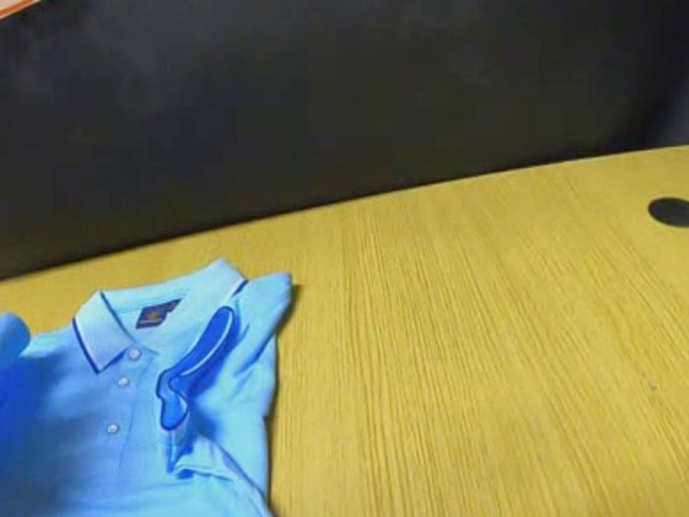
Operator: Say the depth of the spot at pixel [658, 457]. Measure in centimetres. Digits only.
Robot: 25.8
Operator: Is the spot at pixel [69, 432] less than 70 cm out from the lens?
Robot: Yes.
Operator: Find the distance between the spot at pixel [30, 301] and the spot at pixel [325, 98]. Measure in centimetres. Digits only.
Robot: 40.3
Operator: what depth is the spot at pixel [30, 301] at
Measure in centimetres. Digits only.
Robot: 56.5
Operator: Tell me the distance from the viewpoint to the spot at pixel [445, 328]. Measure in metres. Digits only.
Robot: 0.399
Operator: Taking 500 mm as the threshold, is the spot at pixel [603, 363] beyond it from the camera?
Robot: No.
